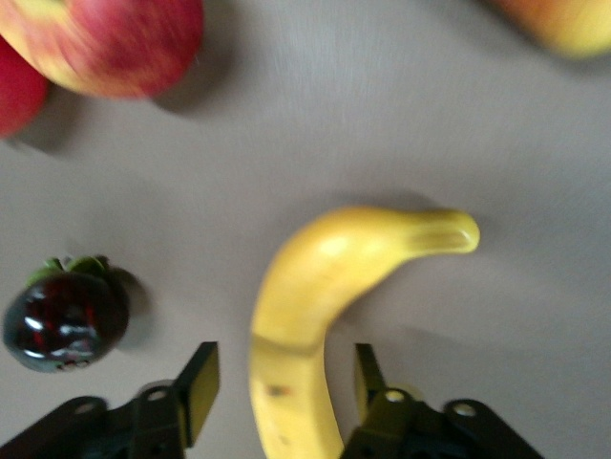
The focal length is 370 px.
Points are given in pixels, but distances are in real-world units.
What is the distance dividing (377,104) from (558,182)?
0.080m

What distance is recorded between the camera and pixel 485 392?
180mm

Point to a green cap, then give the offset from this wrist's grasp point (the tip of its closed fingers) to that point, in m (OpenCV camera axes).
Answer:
(88,266), offset (-0.124, -0.042, 0.061)

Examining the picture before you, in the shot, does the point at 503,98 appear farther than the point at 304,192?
No

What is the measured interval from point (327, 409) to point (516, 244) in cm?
11.6

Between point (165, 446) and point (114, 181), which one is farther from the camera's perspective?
point (114, 181)

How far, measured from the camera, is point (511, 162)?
15.1 cm

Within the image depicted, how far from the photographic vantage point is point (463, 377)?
18.1cm

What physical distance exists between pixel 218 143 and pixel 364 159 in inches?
2.97

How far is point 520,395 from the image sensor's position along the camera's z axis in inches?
6.89

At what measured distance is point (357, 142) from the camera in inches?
6.59

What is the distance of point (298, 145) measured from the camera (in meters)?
0.176

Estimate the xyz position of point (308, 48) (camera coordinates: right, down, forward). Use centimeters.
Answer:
(0.0, -8.2, 16.3)

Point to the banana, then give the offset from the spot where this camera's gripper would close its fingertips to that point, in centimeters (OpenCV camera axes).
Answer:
[325,276], offset (1.7, -4.5, -1.6)

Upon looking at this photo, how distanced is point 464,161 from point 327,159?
60 millimetres

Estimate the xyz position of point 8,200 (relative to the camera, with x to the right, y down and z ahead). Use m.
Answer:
(-0.202, -0.022, 0.246)

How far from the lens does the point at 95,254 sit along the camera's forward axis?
0.770 ft

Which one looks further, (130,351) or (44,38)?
(130,351)

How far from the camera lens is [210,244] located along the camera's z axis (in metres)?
0.206
